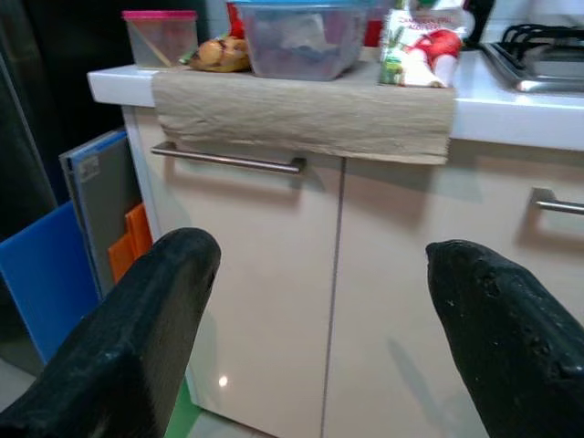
The distance of the point at column 216, row 223 from the cupboard doors at column 338, row 300 is about 205 millimeters.
The distance of the point at column 390, row 229 from the point at column 192, row 183 is about 269 millimeters.
The distance of the point at column 518, row 379 from the point at column 148, row 91 is about 486 millimeters.
The distance of the point at column 313, row 174 from the point at column 111, row 86 is about 283 millimeters.
The cupboard doors at column 338, row 300 appears at a camera distance of 520 millimeters.
